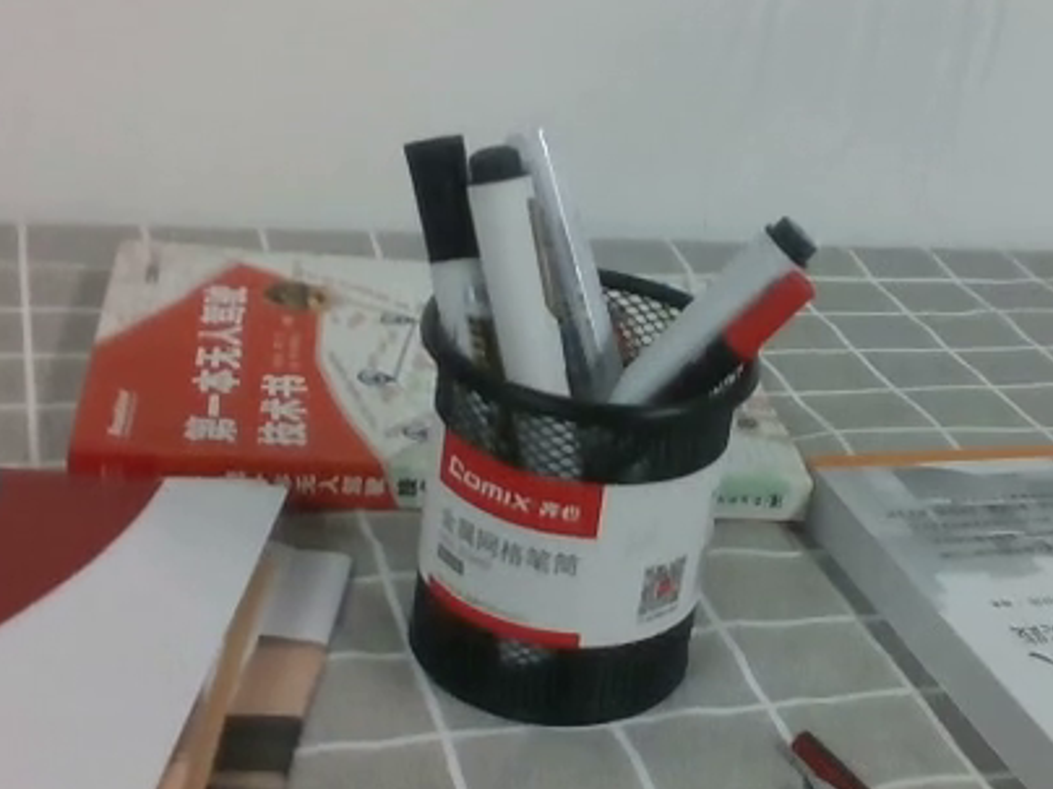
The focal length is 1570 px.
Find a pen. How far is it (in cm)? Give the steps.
Pixel: (759, 290)
Opposite edges: (692, 300), (749, 357)
Size in the image = sqrt((749 - 692)**2 + (357 - 300)**2) = 81 px
Physical size ~ 2.1 cm
Depth = focal length * physical size / size in the image = 1570 * 2.1 / 81 = 40.7 cm
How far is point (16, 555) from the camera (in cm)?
44.1
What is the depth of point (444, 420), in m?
0.415
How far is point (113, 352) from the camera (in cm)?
55.0
